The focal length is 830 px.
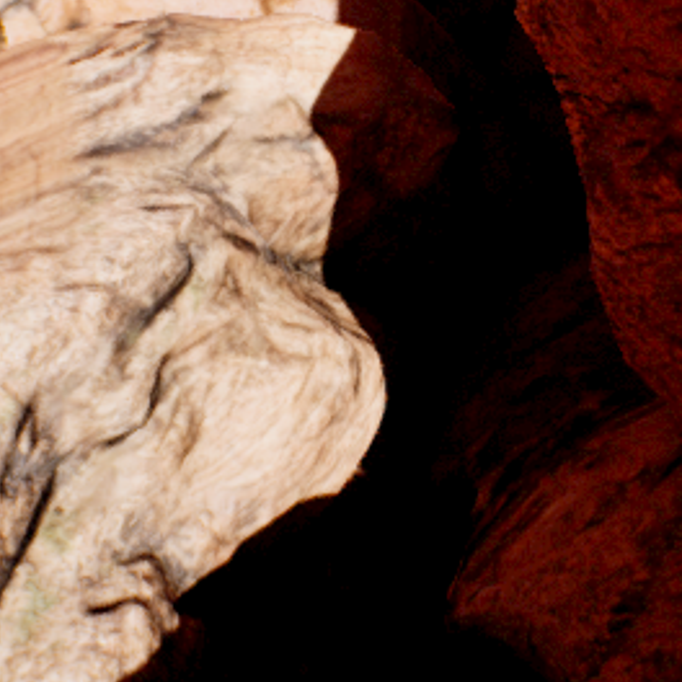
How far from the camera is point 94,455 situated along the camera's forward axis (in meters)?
9.97

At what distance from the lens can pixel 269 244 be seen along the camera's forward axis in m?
12.0

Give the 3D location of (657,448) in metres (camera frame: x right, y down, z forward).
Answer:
(4.73, 1.49, 12.33)

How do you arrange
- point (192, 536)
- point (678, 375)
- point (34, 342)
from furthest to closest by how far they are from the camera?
point (192, 536), point (34, 342), point (678, 375)

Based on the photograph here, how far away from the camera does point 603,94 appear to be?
6.90 meters

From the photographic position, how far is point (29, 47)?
37.9 ft

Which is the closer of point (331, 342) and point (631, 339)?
point (631, 339)

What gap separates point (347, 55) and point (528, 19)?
3677mm

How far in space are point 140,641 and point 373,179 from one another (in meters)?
7.00

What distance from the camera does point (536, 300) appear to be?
1660cm

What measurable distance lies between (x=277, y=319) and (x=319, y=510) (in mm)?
3290

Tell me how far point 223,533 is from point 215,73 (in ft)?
19.5

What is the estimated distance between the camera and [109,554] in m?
10.0

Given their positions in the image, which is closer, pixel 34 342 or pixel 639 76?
pixel 639 76

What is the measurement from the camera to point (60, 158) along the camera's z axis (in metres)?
10.2

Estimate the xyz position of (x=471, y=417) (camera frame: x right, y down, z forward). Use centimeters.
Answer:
(252, 129, 1586)

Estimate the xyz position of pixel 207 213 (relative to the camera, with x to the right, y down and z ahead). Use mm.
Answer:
(-1628, -1683, 10434)

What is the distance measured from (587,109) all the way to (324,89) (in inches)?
177

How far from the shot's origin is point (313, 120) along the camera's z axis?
36.8 feet

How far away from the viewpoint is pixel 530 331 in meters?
16.2

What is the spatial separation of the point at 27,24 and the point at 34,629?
30.7 ft

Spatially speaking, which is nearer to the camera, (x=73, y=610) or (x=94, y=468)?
(x=73, y=610)

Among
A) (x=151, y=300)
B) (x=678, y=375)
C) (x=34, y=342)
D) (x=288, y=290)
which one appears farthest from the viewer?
(x=288, y=290)
